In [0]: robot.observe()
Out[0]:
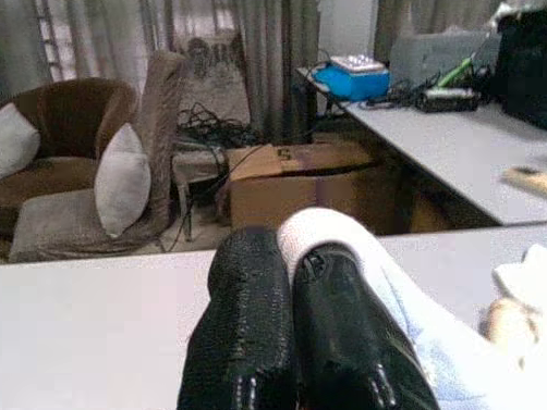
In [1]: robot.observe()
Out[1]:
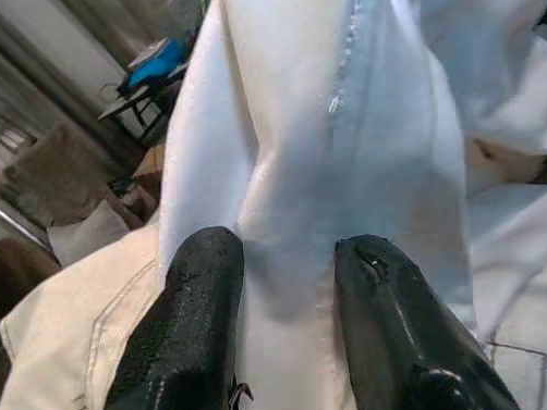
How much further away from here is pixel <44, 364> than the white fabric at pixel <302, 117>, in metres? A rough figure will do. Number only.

0.21

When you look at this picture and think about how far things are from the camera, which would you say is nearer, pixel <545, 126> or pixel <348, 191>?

pixel <348, 191>

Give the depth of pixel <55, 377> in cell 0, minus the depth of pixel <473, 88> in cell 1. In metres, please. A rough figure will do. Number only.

0.21

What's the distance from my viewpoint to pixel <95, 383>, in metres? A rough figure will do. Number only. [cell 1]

0.27

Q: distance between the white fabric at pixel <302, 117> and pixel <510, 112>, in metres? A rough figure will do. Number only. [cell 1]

0.11

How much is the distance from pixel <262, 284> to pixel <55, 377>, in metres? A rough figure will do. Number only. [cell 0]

0.37

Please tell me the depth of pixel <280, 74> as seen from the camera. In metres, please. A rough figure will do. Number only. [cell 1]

0.09

